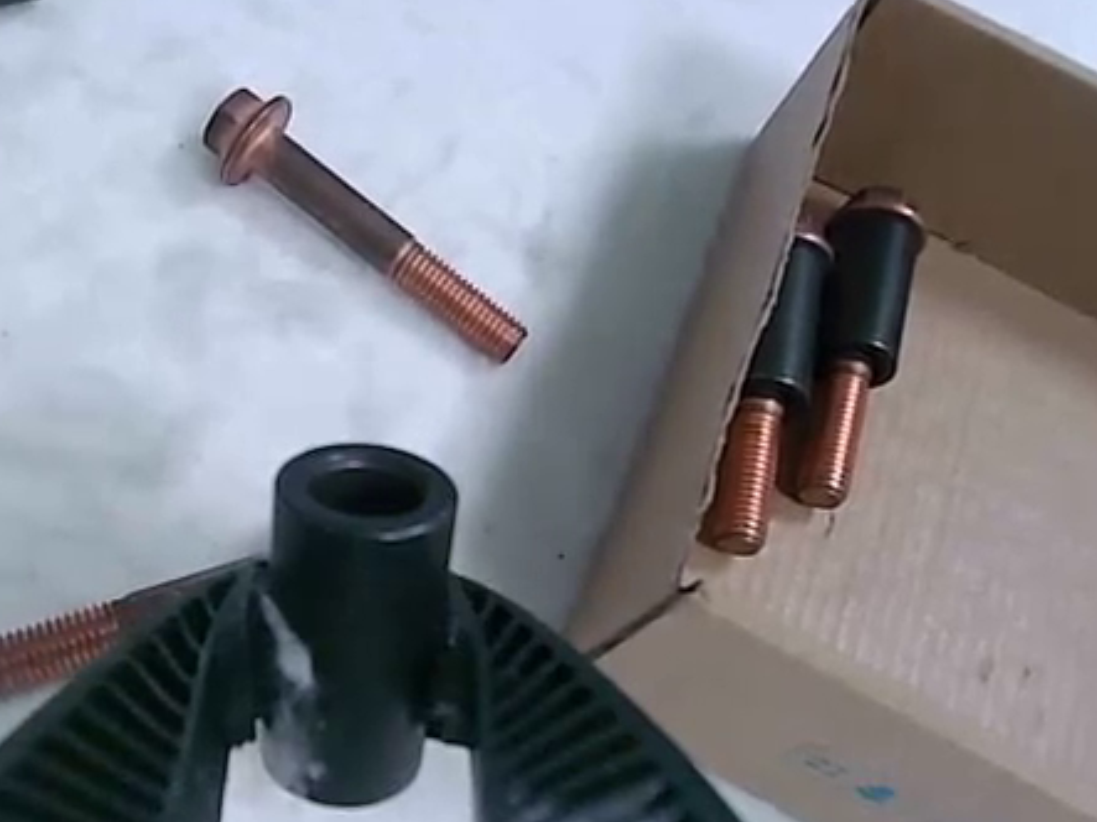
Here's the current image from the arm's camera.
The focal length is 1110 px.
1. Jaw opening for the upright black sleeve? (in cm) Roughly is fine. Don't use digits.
two centimetres
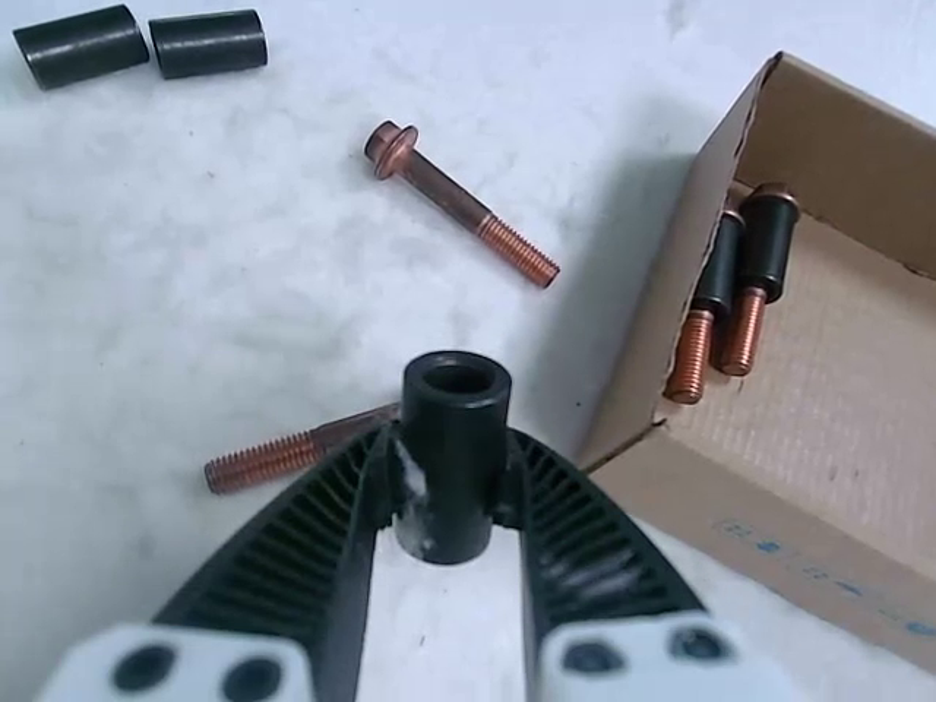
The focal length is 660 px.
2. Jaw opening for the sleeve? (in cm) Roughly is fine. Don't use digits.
two centimetres
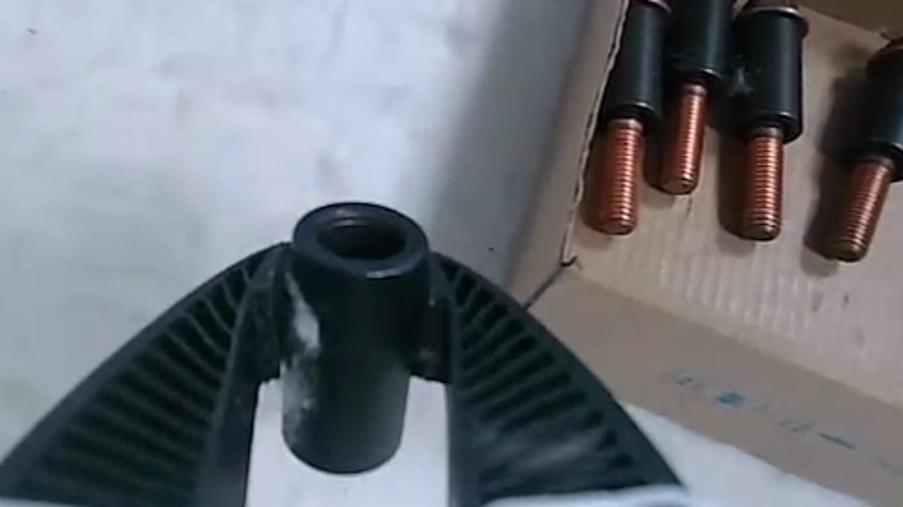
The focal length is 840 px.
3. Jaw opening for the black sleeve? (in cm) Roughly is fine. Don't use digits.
two centimetres
